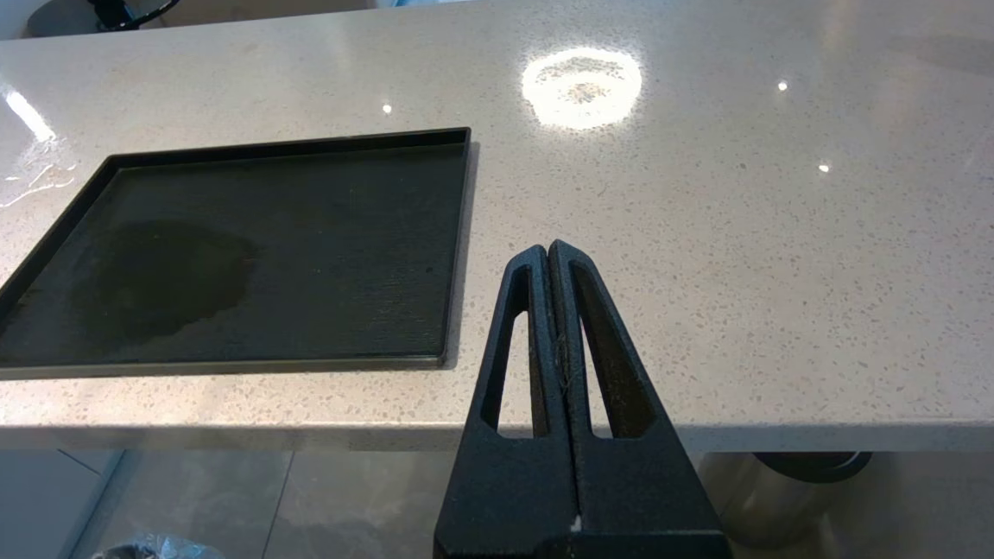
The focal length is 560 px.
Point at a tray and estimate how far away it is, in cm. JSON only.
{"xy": [235, 259], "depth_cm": 43.7}
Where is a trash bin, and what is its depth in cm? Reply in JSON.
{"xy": [772, 491], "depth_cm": 85.3}
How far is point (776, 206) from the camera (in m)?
0.419
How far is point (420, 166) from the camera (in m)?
0.489
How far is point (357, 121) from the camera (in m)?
0.555
